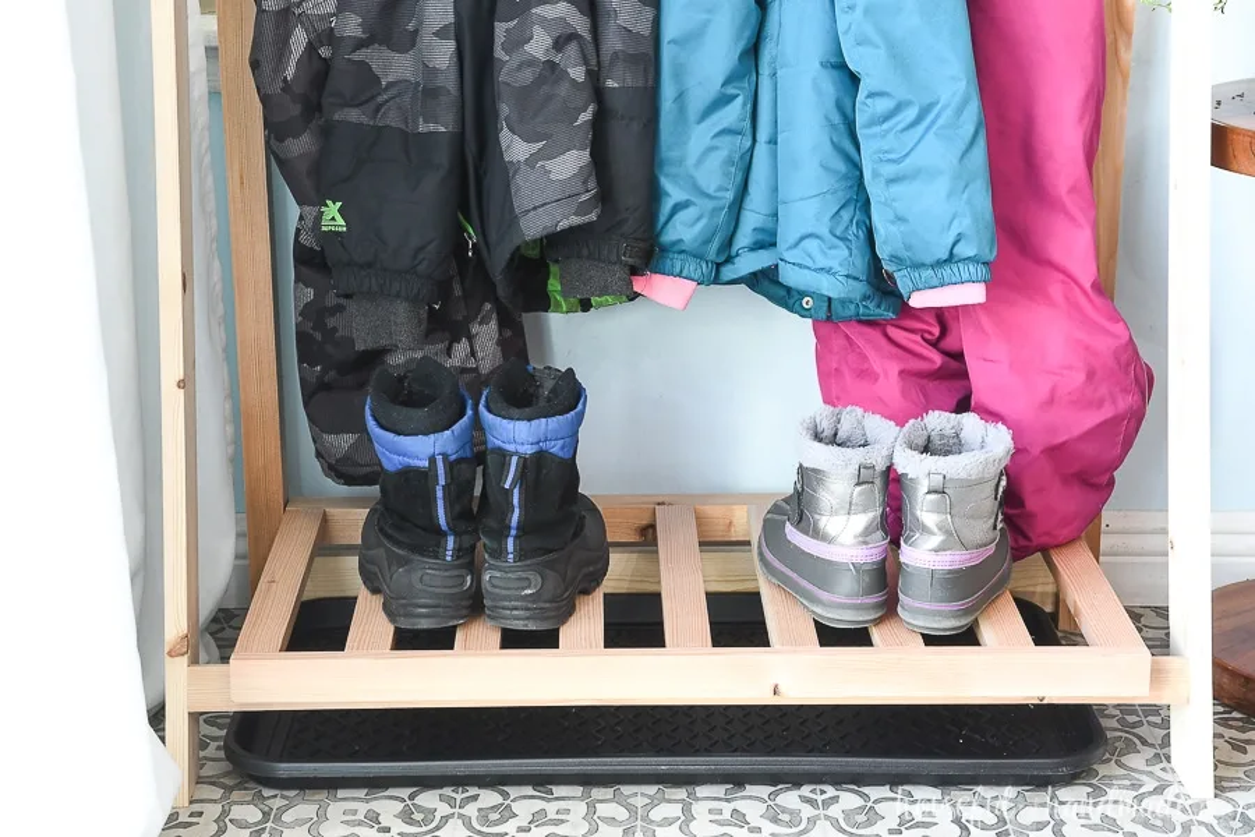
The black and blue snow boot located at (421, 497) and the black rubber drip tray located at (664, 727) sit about 0.32 metres from each other.
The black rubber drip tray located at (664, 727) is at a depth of 1.81 metres.
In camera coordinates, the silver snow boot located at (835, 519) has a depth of 1.70 metres.
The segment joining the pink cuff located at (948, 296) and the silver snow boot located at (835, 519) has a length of 0.21 metres.
